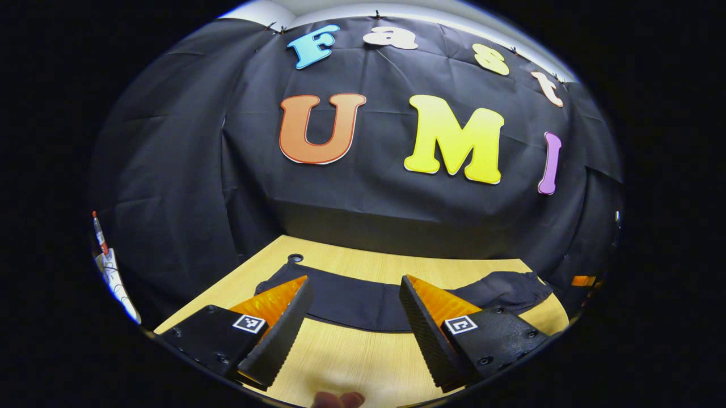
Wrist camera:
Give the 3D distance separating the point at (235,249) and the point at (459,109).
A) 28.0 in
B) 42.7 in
B)

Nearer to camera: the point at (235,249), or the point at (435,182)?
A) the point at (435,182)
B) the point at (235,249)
A)

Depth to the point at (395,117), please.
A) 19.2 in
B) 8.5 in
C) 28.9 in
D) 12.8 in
A)

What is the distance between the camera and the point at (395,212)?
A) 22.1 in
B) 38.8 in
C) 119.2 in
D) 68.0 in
A)

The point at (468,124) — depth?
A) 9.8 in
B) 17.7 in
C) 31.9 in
B)

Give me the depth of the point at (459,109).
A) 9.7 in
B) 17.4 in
B)

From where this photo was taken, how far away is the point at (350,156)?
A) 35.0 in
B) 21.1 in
B)

